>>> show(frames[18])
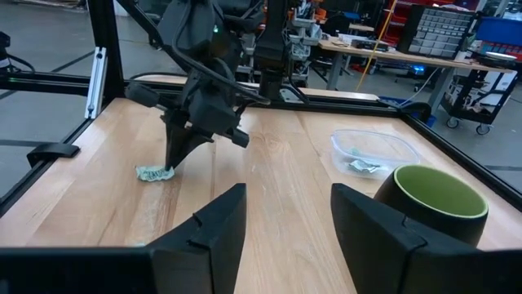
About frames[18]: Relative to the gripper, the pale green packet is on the left.
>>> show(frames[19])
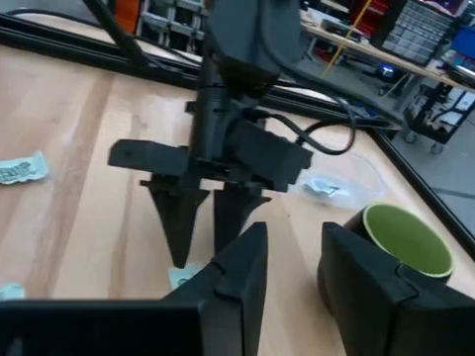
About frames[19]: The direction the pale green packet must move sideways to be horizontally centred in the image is right.
